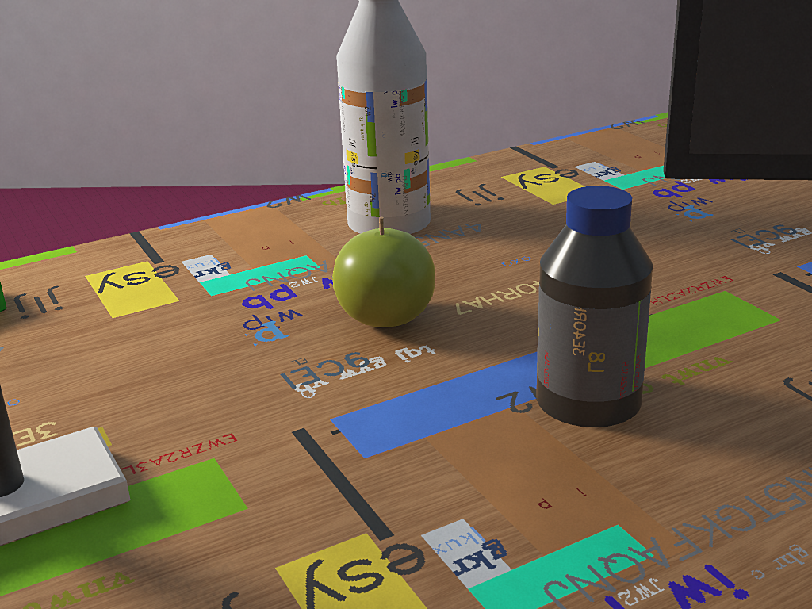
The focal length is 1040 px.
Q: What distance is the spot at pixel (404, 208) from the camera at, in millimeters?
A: 720
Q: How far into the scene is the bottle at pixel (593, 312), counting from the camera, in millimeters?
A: 482
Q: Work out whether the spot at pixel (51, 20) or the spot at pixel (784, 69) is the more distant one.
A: spot at pixel (51, 20)
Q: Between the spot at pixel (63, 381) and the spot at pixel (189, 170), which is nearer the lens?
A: spot at pixel (63, 381)
